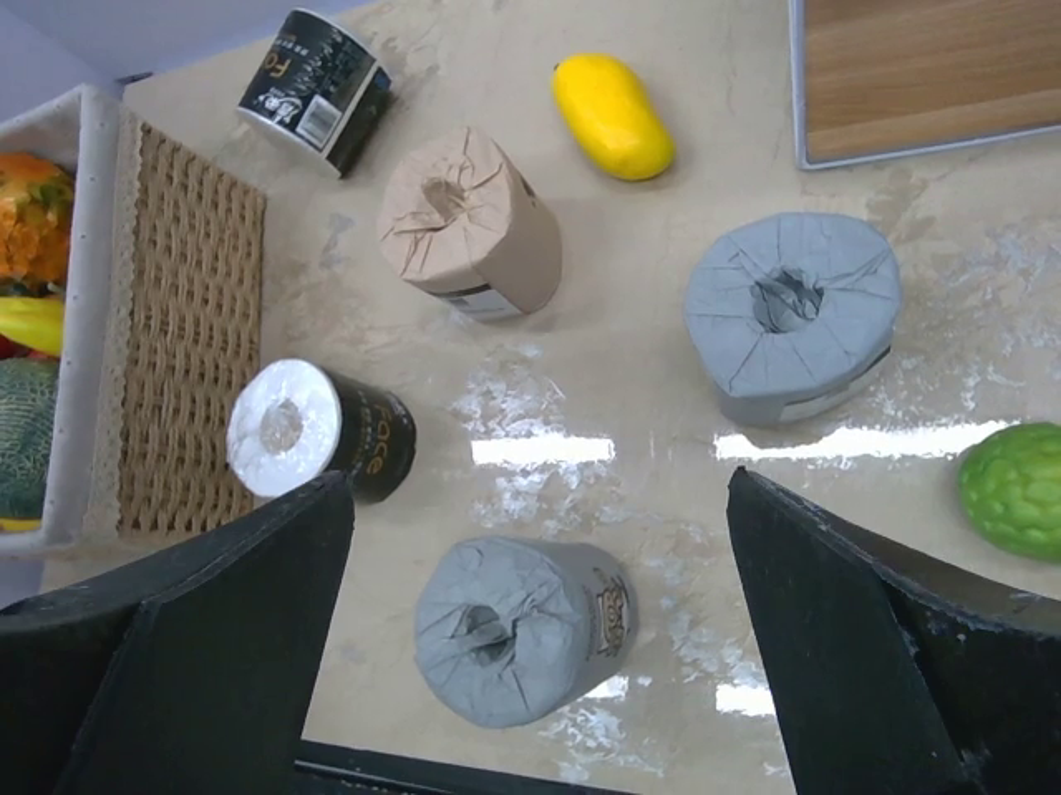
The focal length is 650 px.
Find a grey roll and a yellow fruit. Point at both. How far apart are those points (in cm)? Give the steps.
Grey roll: pixel (524, 621), depth ≈ 35.0 cm
Yellow fruit: pixel (605, 106), depth ≈ 47.3 cm
Offset across the image ≈ 33.9 cm
Depth offset = 47.3 - 35.0 = 12.3 cm
Distance = √(offset across the image² + depth offset²) = √(33.9² + 12.3²) = 36.1 cm
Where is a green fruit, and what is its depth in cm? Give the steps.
Pixel: (1012, 472)
Edges: (1010, 428), (1010, 550)
Size in the image = 550 - 428 = 122 px
True size ≈ 6.6 cm
Depth = focal length · true size / size in the image = 650 · 6.6 / 122 = 35.2 cm
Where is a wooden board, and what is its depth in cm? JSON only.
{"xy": [901, 73], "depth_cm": 44.0}
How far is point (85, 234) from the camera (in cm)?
46.9
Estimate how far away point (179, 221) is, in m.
0.56
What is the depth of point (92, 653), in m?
0.06
